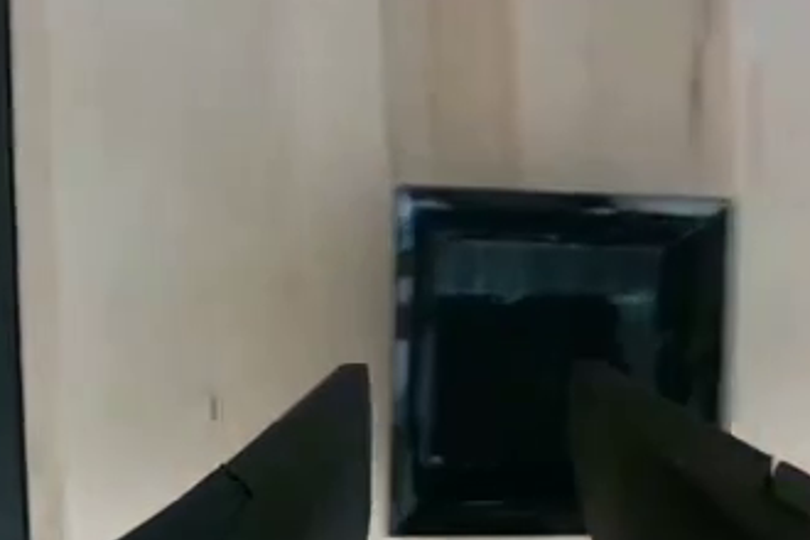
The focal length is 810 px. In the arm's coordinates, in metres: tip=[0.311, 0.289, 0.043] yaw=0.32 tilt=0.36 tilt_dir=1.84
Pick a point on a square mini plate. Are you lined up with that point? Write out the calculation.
Square mini plate: at (551, 278)
Spot straight below the gripper: (470, 376)
Offset right in the image ≈ 0.014 m
Offset up in the image ≈ 0.017 m
Image right, in the arm's axes = (cos(yaw), sin(yaw)) = (cos(0.32), sin(0.32)) = (0.949, 0.315)
Image up, in the arm's axes = (-sin(yaw), cos(yaw)) = (-0.315, 0.949)
Move = offset right × image right + offset up × image up = 0.014 × (0.949, 0.315) + 0.017 × (-0.315, 0.949) = (0.008, 0.021) m
Goal = tip + move = (0.311, 0.289) + (0.008, 0.021) = (0.319, 0.310) m
Length of the move = √(0.008² + 0.021²) = 0.022 m
Lined up (within 0.02 m)? 0.022 ≥ 0.02, so no
